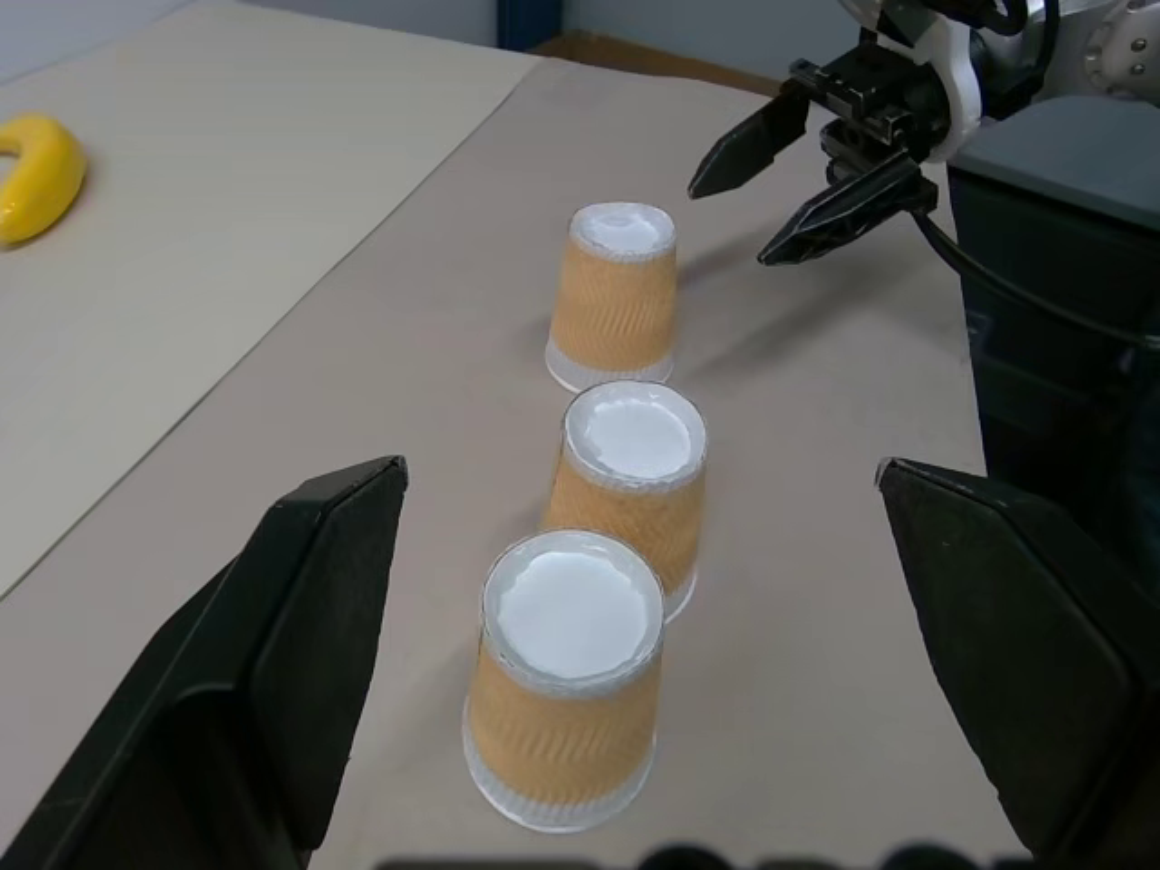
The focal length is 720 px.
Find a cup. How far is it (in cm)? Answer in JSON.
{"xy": [562, 698], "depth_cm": 19.3}
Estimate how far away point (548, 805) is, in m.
0.23
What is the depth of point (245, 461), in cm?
33.5
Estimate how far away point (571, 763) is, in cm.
21.3
